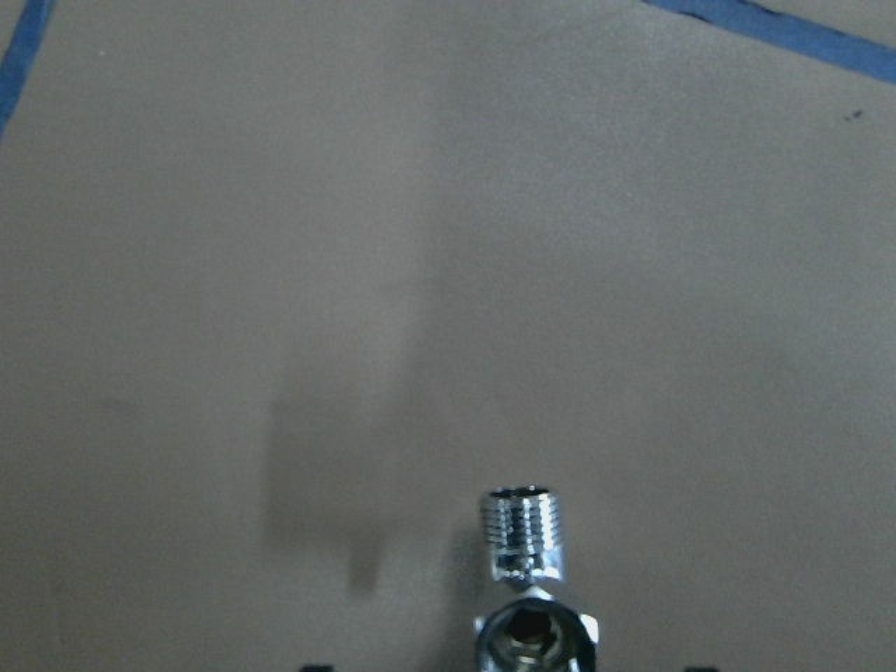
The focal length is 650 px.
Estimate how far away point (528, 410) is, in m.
0.19
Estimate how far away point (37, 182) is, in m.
0.20
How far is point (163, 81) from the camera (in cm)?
20.0
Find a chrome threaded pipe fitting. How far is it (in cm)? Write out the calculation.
Location: (521, 517)
Opposite edges: (516, 488), (530, 583)
Apparent span = √((530 - 516)² + (583 - 488)²) = 96 px
Actual span ≈ 2.2 cm
Depth = focal length × actual span / apparent span = 650 × 2.2 / 96 = 14.9 cm
